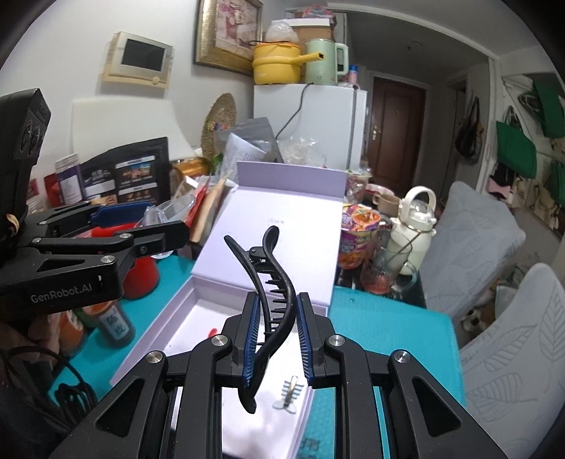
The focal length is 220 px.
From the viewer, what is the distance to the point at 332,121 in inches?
31.52

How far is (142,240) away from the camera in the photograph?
4.20 inches

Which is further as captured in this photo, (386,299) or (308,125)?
(308,125)

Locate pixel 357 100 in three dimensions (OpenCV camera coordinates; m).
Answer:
(0.326, -0.578, 0.717)

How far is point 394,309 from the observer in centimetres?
33.3

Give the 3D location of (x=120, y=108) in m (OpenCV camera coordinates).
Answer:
(-0.407, -0.341, 0.371)

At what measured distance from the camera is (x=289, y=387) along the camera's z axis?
232 millimetres

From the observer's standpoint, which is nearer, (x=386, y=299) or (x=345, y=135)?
(x=386, y=299)

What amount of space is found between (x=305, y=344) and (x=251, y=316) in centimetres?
2.8

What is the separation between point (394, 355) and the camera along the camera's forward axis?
2.53 inches

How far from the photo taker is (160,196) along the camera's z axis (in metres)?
0.377

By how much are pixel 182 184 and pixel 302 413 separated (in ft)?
1.578

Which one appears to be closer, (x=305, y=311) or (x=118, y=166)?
(x=305, y=311)

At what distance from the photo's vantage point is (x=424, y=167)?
2753mm

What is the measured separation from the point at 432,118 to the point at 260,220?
3566mm

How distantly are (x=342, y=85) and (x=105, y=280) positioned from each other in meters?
1.058

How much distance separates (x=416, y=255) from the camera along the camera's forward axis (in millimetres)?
391

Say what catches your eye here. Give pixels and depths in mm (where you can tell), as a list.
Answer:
- teal tabletop (383, 320): 317 mm
- small pale comb clip (291, 390): 228 mm
- open lilac box (320, 311)
- white fridge (318, 124): 824 mm
- black toothed hair clip (267, 304)
